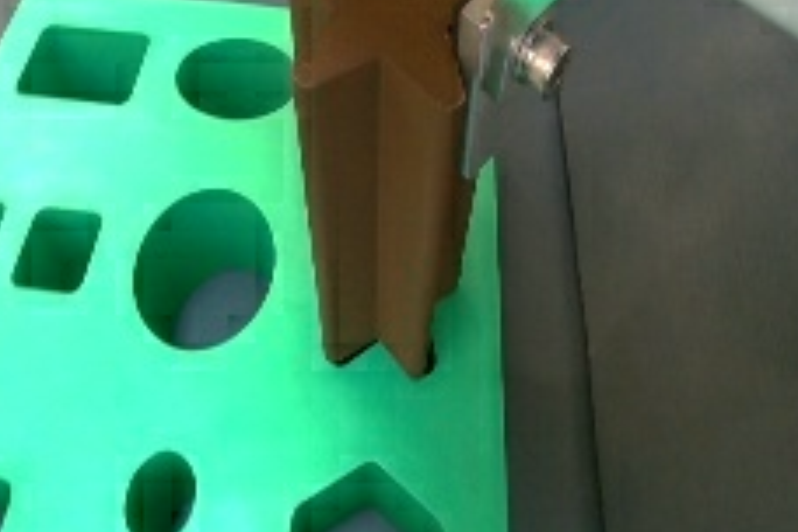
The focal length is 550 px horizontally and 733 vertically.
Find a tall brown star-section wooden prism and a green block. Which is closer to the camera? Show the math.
Tall brown star-section wooden prism: pixel (383, 103), depth ≈ 12.2 cm
Green block: pixel (103, 166), depth ≈ 22.3 cm
Compare the depths: 12.2 < 22.3
Closer to the camera: tall brown star-section wooden prism
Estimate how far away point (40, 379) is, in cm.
18.4
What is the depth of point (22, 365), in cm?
18.6
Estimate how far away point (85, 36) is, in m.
0.261
